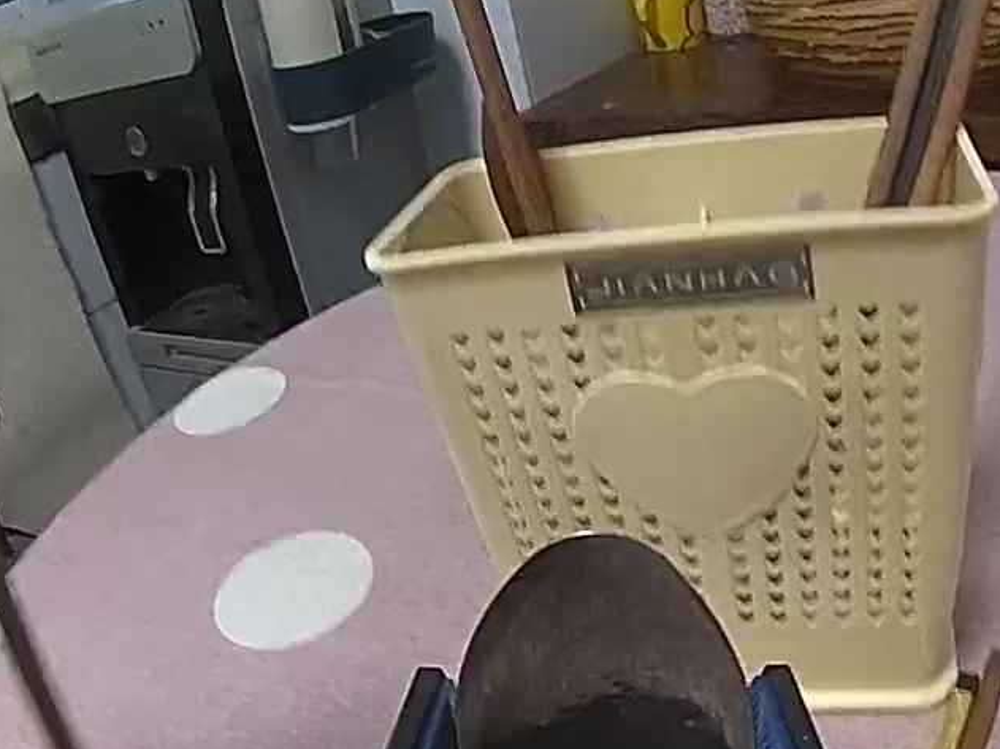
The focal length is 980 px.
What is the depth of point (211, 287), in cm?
104.2
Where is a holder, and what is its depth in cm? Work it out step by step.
Location: (698, 407)
Edges: (419, 376), (972, 424)
Size in pixels = √((972 − 419)² + (424 − 376)²) = 555 px
True size ≈ 13.3 cm
Depth = focal length × true size ÷ size in pixels = 980 × 13.3 ÷ 555 = 23.5 cm
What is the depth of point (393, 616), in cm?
35.2
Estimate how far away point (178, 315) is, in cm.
109.2
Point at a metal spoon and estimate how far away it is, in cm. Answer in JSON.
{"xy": [603, 692], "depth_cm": 11.9}
